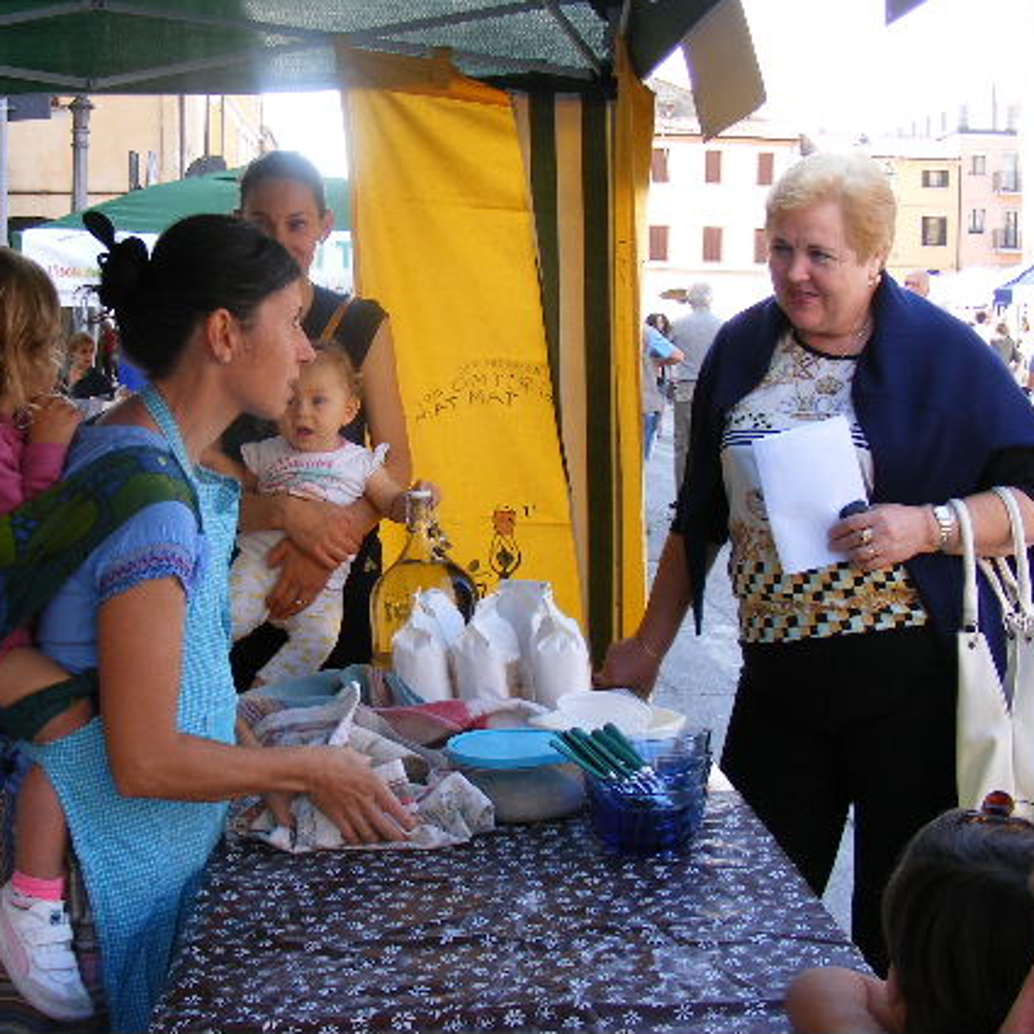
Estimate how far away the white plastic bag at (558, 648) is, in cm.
251.2
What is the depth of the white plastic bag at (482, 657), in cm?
253.9
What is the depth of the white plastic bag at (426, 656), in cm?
254.1
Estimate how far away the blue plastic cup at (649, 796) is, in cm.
200.0
